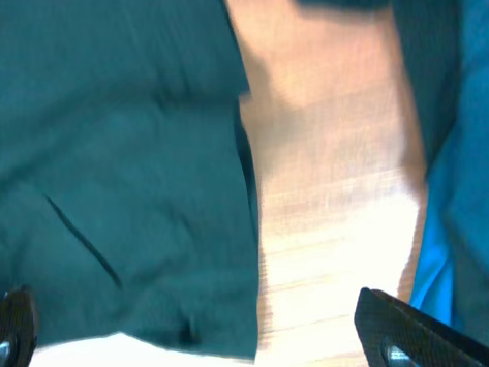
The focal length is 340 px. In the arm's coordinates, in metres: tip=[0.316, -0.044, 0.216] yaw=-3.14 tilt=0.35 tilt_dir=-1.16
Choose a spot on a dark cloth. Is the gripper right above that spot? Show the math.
Dark cloth: at (65, 181)
Where the gripper would land: (239, 191)
Gap right in the image ≈ -0.181 m
Gap up in the image ≈ 0.004 m
Image right, in the arm's axes = (cos(yaw), sin(yaw)) = (cos(-3.14), sin(-3.14)) = (-1.000, -0.002)
Image up, in the arm's axes = (-sin(yaw), cos(yaw)) = (0.002, -1.000)
Move = gap right · image right + gap up · image up = -0.181 · (-1.000, -0.002) + 0.004 · (0.002, -1.000) = (0.181, -0.004) m
Goal = tip + move = (0.316, -0.044) + (0.181, -0.004) = (0.497, -0.048) m
Length of the move = √(0.181² + (-0.004)²) = 0.181 m
Lined up (within 0.02 m)? 0.181 ≥ 0.02, so no
